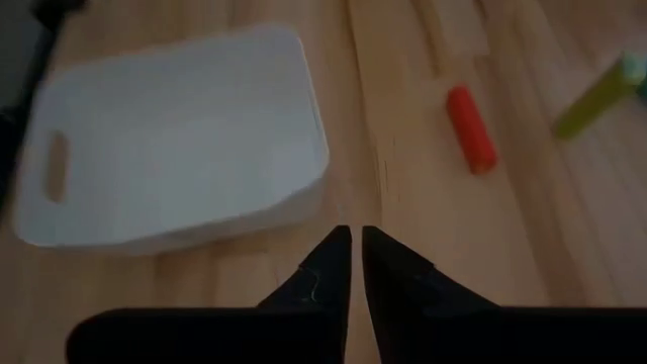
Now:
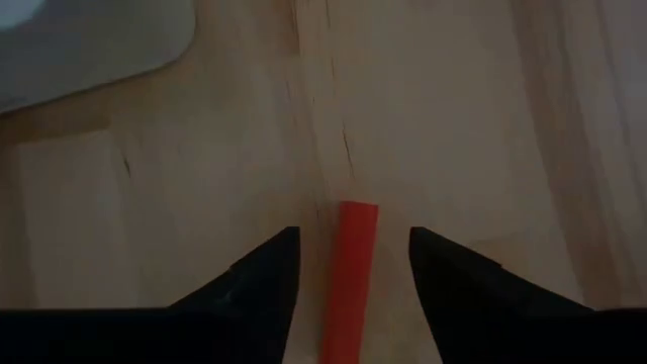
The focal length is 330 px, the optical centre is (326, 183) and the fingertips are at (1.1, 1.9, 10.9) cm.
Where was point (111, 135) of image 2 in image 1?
[268, 256]
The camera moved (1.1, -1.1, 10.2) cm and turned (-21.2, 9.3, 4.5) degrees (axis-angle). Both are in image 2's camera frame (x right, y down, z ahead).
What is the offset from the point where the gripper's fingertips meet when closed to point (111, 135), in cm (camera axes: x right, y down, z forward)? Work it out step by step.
In image 1: (268, 256)
Lens distortion: small
Corrected for the turn = (268, 256) rotated by (21.2, -9.3, -4.5) degrees = (213, 139)
Parallax in x = 213 − 111 = 102 px
Pixels from centre = 213 − 326 = -113 px
Depth = (focal length × move right − pixels from centre × move ahead) / parallax = (330 × 1.1 − (-113) × 10.2) / 102 = (363 − (-1152.6)) / 102 = 1515.6 / 102 = 14.9 cm
Right of the camera ≈ -9.9 cm
Down from the camera ≈ -2.2 cm
Offset = (right, down, depth) − fingertips = (-9.9, -2.2, 14.9) − (1.1, 1.9, 10.9) = (-11.0, -4.1, 4.0) cm
Between the fingers? no
